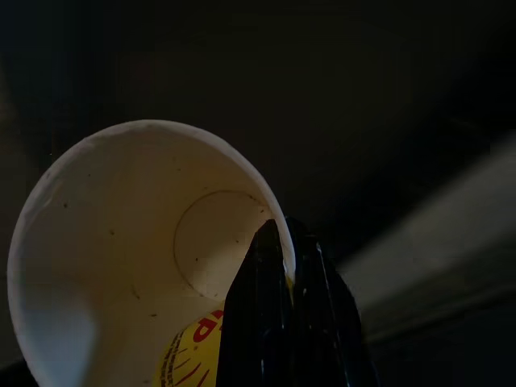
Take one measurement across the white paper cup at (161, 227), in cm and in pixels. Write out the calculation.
Real span: about 7.8 cm
Endpoints: (15, 331), (250, 164)
Span in pixels = sqrt((250 - 15)^2 + (331 - 164)^2) = 288 px
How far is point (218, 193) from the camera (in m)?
0.15
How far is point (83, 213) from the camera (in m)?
0.10
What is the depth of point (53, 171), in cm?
8.6
